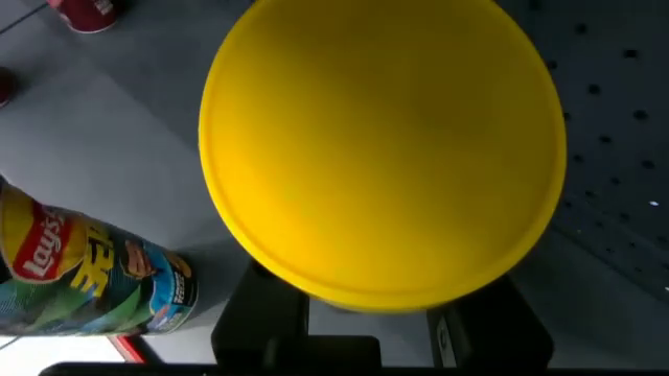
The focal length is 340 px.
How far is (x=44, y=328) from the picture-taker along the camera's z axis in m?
0.14

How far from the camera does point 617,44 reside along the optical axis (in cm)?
16.6

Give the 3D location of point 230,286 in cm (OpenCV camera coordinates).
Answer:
(-8.4, 7.9, 27.6)

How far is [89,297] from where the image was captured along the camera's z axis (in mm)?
157

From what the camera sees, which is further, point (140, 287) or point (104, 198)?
point (104, 198)

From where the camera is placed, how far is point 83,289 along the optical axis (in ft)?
0.50

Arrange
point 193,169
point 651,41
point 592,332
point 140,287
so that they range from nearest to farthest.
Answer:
1. point 651,41
2. point 140,287
3. point 592,332
4. point 193,169

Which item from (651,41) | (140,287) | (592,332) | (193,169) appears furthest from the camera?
(193,169)

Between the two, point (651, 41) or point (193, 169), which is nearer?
point (651, 41)

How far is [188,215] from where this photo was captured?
0.30m

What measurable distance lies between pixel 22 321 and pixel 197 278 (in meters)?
0.15

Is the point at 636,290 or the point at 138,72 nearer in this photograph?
the point at 636,290

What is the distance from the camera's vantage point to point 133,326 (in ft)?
0.67

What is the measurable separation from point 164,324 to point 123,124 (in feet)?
0.70

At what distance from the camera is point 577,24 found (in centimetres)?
17.2

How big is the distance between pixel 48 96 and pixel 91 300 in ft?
1.02

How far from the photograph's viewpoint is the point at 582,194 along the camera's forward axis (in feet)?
0.82

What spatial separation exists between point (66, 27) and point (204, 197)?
294 mm

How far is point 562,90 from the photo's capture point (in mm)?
202

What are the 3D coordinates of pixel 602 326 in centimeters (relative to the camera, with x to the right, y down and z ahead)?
(20.6, 10.6, 26.3)

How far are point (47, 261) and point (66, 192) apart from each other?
224 mm

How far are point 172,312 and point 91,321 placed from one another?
2.87 inches

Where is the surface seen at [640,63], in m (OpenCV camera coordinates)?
(0.149, -0.062, 0.166)
